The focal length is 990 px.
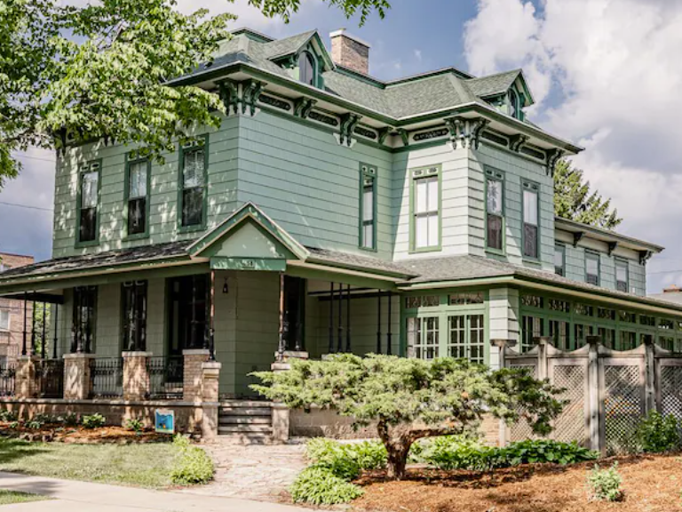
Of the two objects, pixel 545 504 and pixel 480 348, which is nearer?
pixel 545 504

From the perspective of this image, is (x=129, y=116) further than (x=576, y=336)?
No

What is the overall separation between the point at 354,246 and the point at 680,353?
463 inches

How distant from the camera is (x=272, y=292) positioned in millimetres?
24843

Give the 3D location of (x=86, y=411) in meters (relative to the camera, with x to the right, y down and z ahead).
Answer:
(-6.22, 3.79, 24.09)

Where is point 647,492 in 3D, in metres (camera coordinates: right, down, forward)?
(3.46, 2.66, 11.26)

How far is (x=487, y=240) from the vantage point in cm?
2700

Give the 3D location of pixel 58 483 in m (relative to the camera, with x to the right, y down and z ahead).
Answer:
(-4.23, 3.39, 14.73)

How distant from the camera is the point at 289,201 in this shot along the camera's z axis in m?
24.8

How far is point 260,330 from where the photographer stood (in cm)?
2454

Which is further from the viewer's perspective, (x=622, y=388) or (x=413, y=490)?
(x=622, y=388)

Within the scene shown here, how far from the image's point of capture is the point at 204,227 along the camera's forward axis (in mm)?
24118

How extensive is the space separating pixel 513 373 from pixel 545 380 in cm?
283

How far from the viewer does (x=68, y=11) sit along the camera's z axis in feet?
75.0

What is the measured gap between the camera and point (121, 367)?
85.2ft

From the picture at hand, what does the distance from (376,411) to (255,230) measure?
9724 millimetres

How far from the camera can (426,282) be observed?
2419 centimetres

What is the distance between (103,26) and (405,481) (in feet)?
45.8

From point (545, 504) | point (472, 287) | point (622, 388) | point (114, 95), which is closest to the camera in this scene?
point (545, 504)

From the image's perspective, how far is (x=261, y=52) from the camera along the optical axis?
26.2 m

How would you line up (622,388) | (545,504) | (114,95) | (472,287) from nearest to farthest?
1. (545,504)
2. (622,388)
3. (114,95)
4. (472,287)

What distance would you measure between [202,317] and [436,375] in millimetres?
13022

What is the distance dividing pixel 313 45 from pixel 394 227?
5.46m
